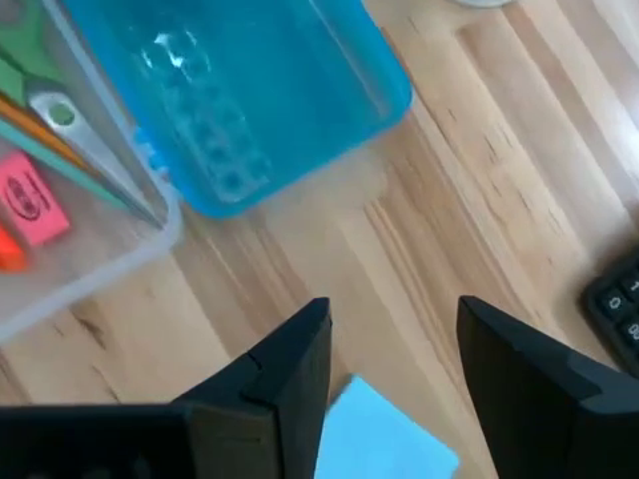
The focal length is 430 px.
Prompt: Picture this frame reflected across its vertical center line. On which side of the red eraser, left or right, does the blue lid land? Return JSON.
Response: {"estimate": "left"}

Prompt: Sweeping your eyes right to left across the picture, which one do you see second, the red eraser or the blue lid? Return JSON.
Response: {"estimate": "the red eraser"}

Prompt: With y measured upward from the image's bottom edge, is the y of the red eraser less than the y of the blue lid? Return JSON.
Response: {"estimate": "yes"}

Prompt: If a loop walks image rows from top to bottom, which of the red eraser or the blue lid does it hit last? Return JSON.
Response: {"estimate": "the red eraser"}

